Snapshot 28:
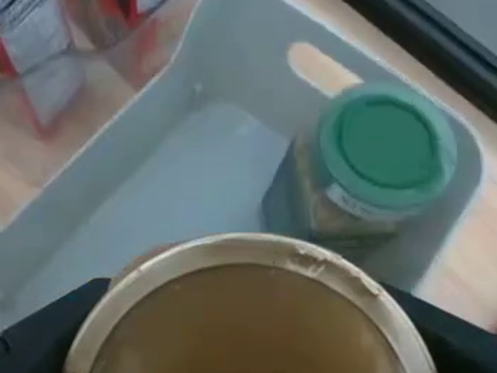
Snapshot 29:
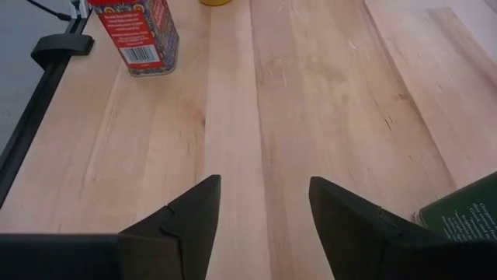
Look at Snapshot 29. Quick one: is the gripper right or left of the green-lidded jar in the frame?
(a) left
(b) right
a

